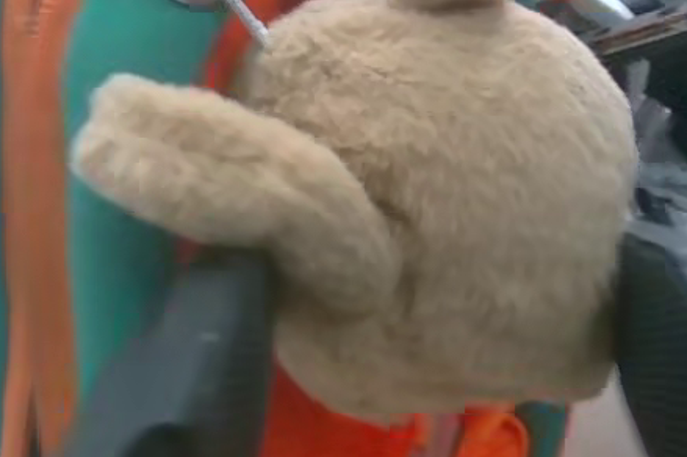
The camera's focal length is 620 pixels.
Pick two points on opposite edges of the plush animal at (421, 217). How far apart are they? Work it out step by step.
Actual span ≈ 7.3 cm
Endpoints: (267, 35), (577, 400)
Span in the image = √((577 - 267)² + (400 - 35)²) = 479 px
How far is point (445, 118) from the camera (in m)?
0.086
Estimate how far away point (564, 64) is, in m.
0.091
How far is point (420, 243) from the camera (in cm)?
8.3
